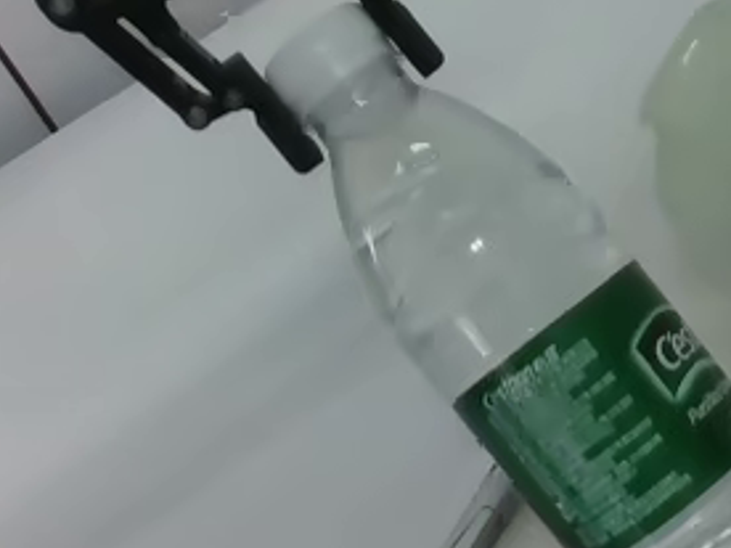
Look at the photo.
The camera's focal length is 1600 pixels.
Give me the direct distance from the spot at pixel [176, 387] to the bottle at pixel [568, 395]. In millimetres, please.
285
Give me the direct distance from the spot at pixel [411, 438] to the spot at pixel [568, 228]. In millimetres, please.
175
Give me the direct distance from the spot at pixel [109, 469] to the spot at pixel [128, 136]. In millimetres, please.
277
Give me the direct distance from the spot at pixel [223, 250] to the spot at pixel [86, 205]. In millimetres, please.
127
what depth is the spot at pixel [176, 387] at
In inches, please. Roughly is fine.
24
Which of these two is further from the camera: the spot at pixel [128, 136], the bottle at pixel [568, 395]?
spot at pixel [128, 136]
